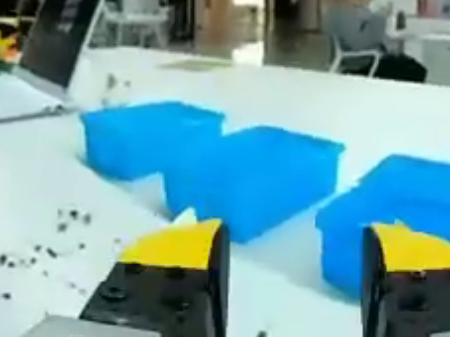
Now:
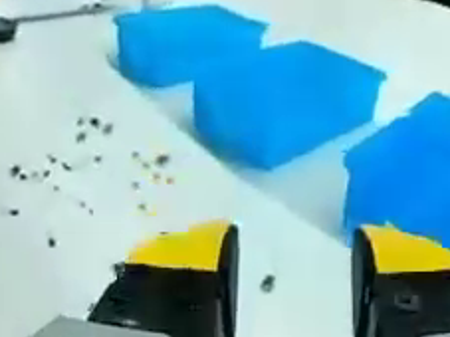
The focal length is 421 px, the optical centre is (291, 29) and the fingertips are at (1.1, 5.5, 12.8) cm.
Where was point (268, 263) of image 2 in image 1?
[261, 320]
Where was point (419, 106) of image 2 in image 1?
[379, 167]
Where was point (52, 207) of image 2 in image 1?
[43, 289]
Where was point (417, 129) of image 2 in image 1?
[380, 187]
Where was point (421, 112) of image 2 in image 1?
[381, 172]
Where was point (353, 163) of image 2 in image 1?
[324, 223]
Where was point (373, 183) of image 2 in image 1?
[345, 238]
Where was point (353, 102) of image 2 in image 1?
[316, 174]
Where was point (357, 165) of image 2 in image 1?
[328, 224]
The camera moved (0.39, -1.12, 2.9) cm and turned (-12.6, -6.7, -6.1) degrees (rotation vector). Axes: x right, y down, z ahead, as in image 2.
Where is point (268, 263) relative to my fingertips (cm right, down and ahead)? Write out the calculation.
In image 1: (261, 320)
Lens distortion: too large to triangulate
Depth ≈ 22.7 cm
Right of the camera ≈ -1.4 cm
Down from the camera ≈ 14.2 cm
From the fingertips = (right, down, depth) - fingertips = (-1.4, 14.2, 22.7) - (1.1, 5.5, 12.8) = (-2.5, 8.7, 9.9) cm
Between the fingers? no
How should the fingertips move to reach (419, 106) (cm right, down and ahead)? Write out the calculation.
In image 1: (379, 167)
Lens distortion: too large to triangulate
Depth ≈ 35.9 cm
Right of the camera ≈ 11.4 cm
Down from the camera ≈ 6.8 cm
From the fingertips = (right, down, depth) - fingertips = (11.4, 6.8, 35.9) - (1.1, 5.5, 12.8) = (10.3, 1.3, 23.1) cm
Between the fingers? no
